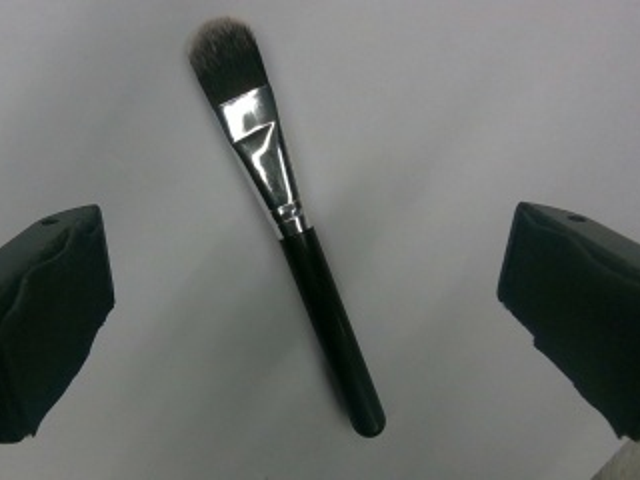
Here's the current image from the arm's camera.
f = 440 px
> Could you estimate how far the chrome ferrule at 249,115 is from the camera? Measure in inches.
~5.6 inches.
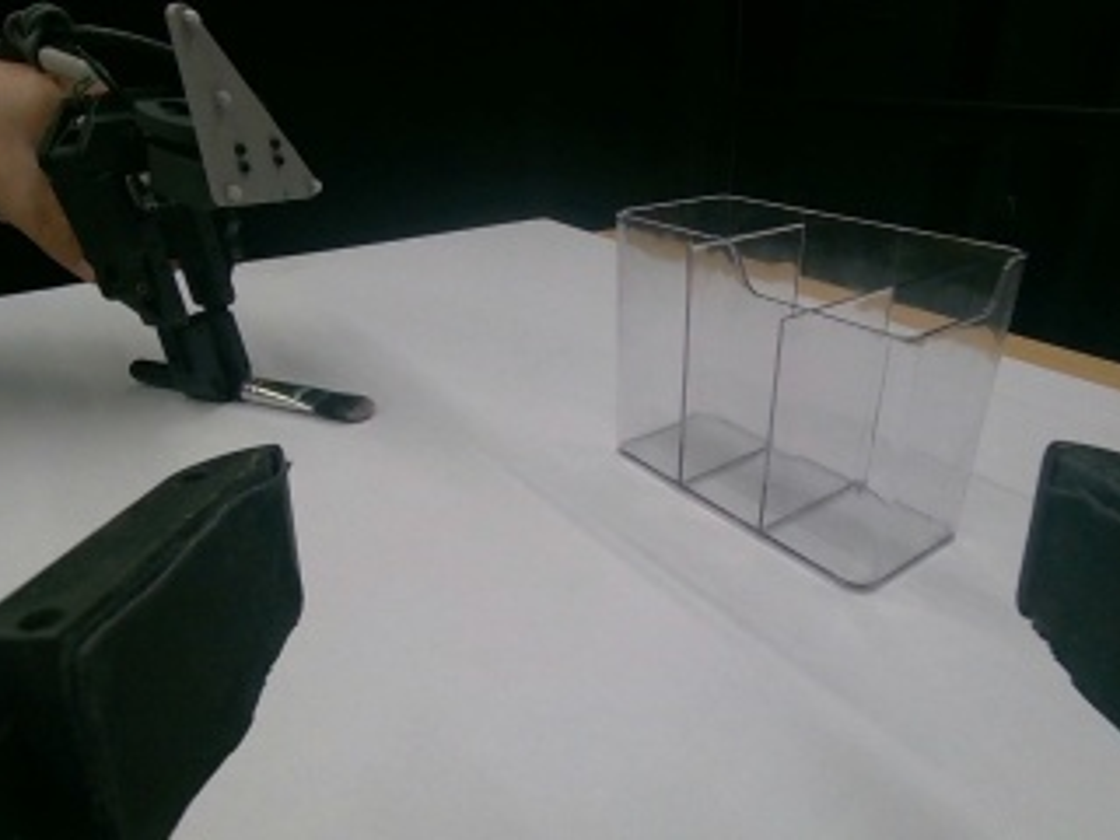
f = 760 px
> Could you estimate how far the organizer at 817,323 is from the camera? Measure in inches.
~8.7 inches.
